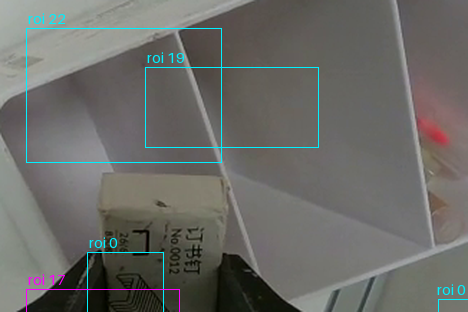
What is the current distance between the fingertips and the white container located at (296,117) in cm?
Roughly 8.3 cm

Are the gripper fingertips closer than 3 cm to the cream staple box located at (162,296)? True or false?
True

